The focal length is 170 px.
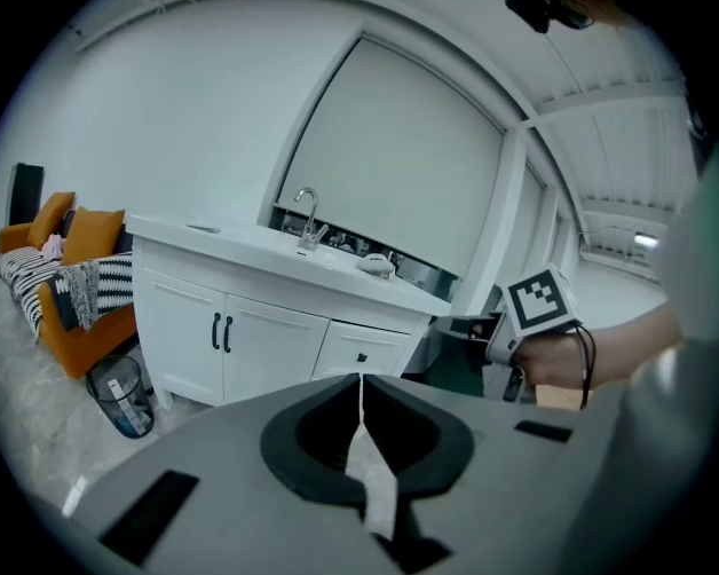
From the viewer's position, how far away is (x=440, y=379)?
89.8 centimetres

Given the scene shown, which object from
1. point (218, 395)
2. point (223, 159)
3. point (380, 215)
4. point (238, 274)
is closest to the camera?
point (238, 274)

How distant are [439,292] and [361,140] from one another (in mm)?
1538

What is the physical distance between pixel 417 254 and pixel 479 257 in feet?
2.027

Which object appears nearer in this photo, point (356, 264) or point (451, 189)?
point (356, 264)

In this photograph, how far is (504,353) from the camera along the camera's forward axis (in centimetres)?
14.4

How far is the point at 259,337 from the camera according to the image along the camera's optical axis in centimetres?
45.2

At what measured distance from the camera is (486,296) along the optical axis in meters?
1.336

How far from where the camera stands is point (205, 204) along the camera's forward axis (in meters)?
0.657

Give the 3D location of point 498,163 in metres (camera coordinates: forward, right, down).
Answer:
(1.181, 1.330, -1.196)

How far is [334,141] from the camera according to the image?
34.50 inches

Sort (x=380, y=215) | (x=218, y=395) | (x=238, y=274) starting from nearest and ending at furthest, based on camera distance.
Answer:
(x=238, y=274)
(x=218, y=395)
(x=380, y=215)

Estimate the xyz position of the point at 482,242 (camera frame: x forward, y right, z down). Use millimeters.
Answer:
(1314, 1081, -401)

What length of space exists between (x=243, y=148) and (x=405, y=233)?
43.16 inches

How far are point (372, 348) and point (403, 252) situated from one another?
0.840 meters

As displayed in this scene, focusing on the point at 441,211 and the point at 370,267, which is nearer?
the point at 370,267

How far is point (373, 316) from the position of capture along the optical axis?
0.524 m

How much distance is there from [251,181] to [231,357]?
795 mm

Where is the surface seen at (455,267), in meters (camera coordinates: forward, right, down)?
(1.360, 0.813, -0.172)

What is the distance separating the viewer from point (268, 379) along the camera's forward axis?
50.1 cm

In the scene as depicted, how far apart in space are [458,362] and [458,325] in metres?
0.747

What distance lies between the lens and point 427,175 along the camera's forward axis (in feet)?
3.532

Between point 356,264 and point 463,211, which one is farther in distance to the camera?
point 463,211
